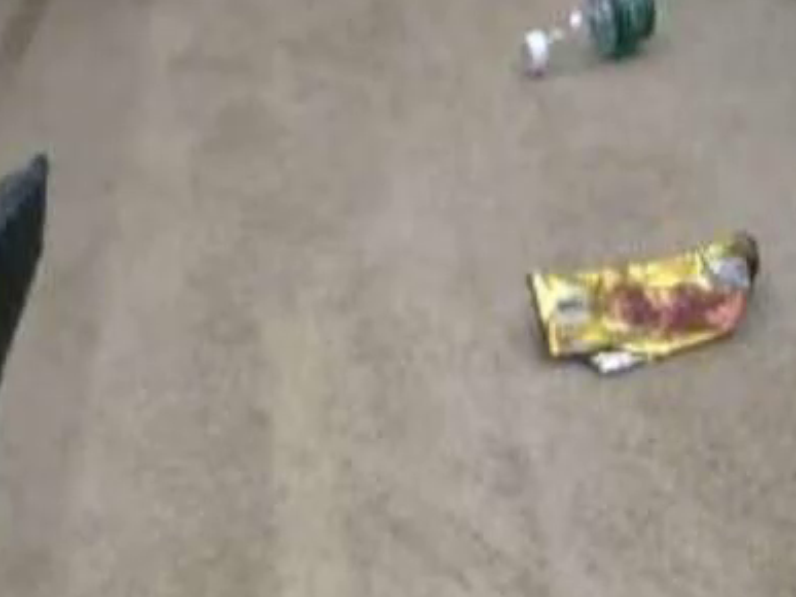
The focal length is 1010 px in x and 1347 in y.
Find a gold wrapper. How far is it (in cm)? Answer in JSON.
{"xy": [630, 313], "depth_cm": 76.3}
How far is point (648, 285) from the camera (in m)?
0.780
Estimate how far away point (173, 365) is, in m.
0.769
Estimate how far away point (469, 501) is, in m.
0.651
